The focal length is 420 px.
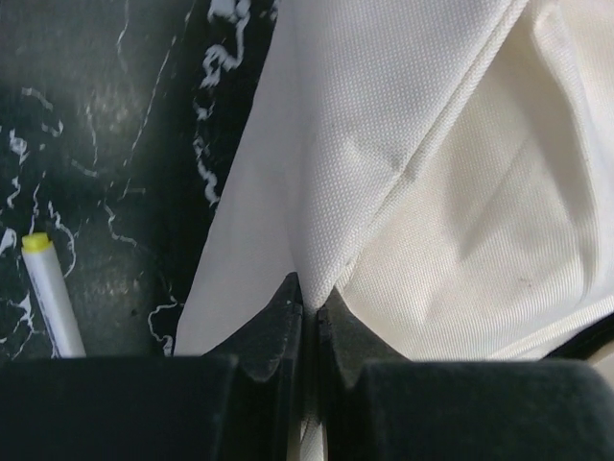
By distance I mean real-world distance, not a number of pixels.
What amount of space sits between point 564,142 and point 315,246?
0.413ft

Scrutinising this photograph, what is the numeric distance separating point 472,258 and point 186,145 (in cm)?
15.9

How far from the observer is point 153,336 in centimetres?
24.4

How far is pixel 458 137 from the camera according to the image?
0.178m

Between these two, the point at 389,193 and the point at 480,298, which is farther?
the point at 480,298

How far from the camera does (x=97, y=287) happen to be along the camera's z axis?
22.3cm

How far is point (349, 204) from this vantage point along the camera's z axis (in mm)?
116

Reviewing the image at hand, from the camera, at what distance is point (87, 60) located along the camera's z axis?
0.199 metres

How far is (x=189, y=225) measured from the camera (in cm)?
24.1

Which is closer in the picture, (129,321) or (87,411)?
(87,411)

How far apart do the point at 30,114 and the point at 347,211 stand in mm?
165

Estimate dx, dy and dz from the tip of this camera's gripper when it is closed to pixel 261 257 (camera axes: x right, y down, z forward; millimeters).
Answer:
(-18, -9, 6)

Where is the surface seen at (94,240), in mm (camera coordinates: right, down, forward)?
(-110, 5, 217)

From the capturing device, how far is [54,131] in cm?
19.8

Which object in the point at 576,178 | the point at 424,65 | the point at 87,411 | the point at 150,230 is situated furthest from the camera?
the point at 150,230

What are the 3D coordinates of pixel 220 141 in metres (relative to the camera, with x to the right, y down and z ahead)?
(-0.050, -0.051, 0.239)

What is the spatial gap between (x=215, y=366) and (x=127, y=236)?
0.210 metres

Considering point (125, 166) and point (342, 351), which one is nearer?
point (342, 351)

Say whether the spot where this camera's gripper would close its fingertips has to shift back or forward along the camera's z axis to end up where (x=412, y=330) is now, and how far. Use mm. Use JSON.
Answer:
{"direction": "forward", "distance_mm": 25}

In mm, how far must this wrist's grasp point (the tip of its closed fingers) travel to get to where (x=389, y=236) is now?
45

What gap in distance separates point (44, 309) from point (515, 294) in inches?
8.71

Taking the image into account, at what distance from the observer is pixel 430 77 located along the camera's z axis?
4.52 inches

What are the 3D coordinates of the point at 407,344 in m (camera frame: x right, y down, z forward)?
(0.043, 0.048, 0.174)

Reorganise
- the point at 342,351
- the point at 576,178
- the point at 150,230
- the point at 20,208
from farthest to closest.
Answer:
1. the point at 150,230
2. the point at 20,208
3. the point at 576,178
4. the point at 342,351

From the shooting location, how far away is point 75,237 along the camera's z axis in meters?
0.212

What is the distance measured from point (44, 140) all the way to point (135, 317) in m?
0.103

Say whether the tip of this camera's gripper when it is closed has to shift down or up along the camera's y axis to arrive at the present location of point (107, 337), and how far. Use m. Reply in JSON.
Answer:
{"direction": "down", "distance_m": 0.040}
